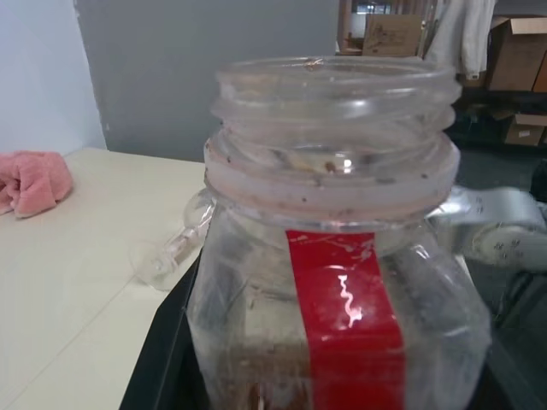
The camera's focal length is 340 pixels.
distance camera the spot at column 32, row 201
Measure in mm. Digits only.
499
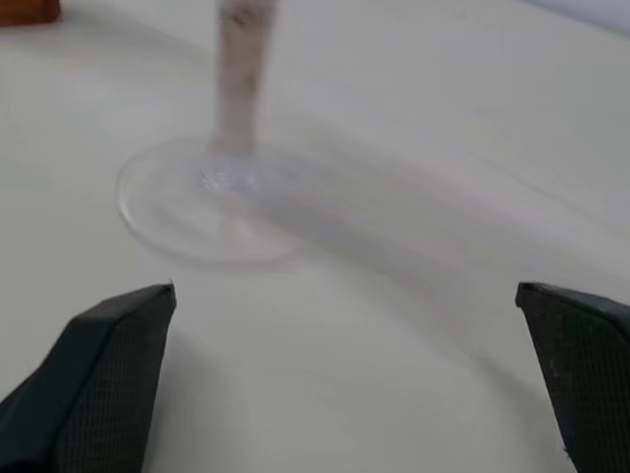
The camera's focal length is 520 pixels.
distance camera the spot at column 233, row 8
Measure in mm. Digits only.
120
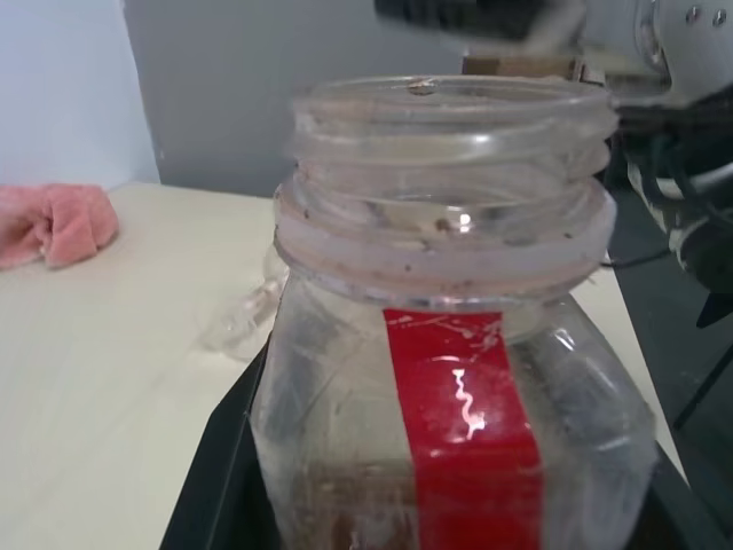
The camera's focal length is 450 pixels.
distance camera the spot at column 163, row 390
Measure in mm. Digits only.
352
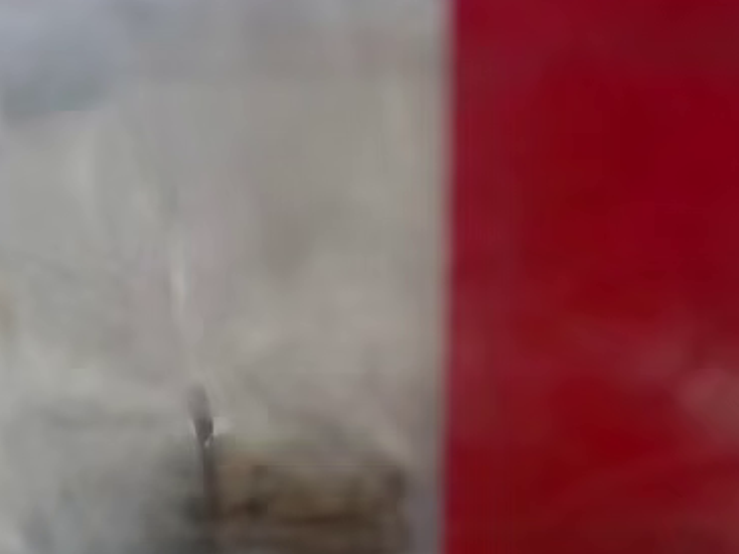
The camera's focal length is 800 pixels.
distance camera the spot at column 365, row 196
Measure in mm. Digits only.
170
